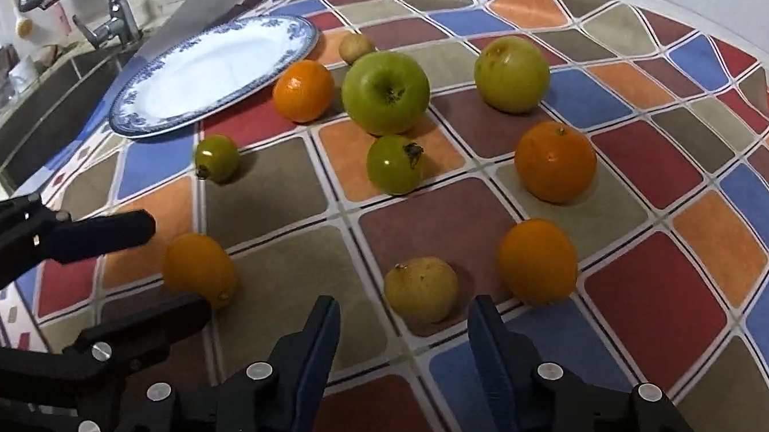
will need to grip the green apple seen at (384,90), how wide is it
4.7 centimetres.
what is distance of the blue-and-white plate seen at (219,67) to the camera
28.5 centimetres.
